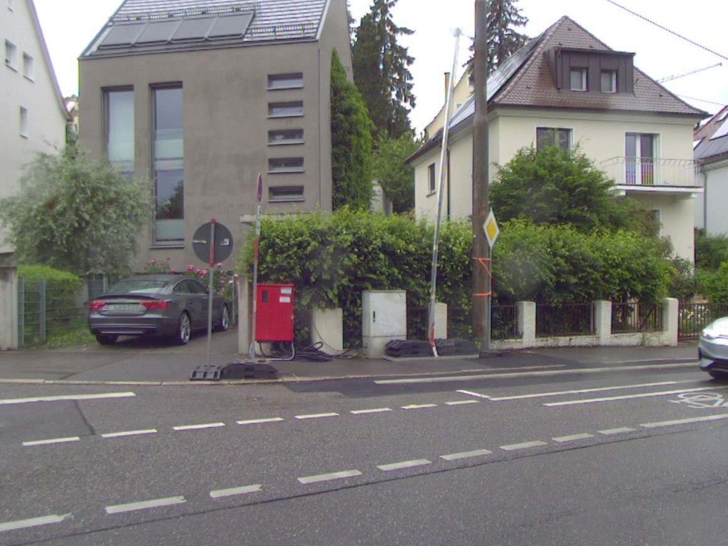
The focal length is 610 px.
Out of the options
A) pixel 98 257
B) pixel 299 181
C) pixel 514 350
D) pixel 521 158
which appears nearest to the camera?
pixel 514 350

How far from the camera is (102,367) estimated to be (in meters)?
8.91

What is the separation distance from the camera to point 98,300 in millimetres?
11547

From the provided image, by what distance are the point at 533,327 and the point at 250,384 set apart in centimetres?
800

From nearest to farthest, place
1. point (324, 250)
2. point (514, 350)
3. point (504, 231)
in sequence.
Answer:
point (324, 250) → point (514, 350) → point (504, 231)

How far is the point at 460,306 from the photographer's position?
13.0 metres

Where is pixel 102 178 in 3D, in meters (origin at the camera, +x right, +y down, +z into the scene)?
(-6.58, -2.28, 15.09)

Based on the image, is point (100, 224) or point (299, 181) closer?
point (100, 224)

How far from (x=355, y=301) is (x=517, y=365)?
3.17 metres

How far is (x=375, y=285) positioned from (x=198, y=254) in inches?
147

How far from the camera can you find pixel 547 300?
45.1 ft

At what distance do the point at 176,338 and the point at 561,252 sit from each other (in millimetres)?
8715

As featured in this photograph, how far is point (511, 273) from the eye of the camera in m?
13.8

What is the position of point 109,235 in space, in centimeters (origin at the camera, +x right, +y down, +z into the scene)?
(-624, -89, 1470)

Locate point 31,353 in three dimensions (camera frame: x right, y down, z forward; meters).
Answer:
(-5.75, 1.33, 10.27)

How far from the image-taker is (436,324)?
12508 millimetres

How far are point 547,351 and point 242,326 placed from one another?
6.23 m

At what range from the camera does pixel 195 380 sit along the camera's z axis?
8.38m

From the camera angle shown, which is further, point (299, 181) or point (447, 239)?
point (299, 181)

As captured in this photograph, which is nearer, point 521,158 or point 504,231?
point 504,231

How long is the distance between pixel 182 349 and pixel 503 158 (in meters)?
16.7

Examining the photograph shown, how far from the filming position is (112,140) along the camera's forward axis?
1932 centimetres

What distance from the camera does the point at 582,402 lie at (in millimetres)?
7762
